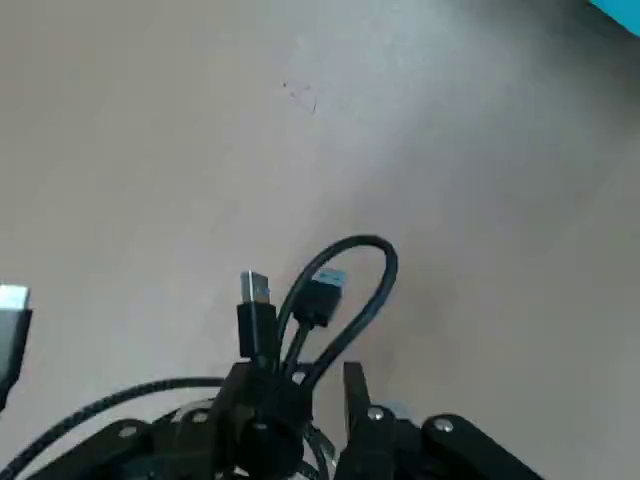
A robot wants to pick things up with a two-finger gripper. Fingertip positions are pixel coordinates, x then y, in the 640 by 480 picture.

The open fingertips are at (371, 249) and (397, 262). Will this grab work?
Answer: No

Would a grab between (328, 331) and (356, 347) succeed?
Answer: Yes

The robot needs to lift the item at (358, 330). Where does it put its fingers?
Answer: [[340, 357], [405, 269]]

